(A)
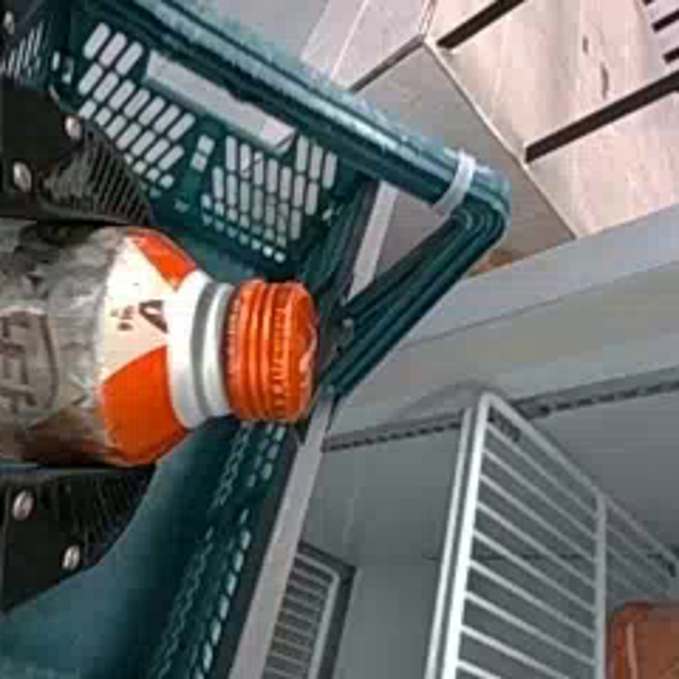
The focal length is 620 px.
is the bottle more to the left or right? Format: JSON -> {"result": "right"}
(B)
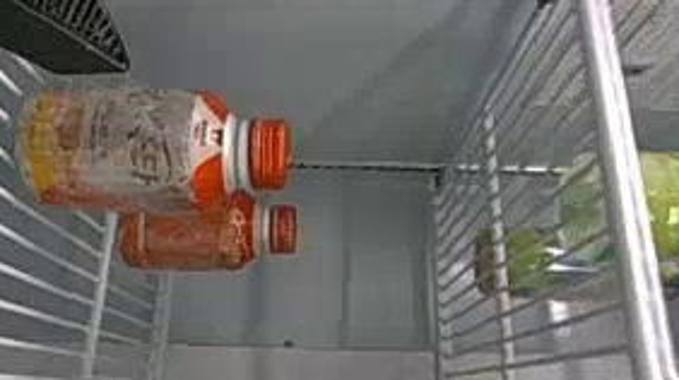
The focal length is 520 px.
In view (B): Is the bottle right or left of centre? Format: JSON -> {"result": "left"}
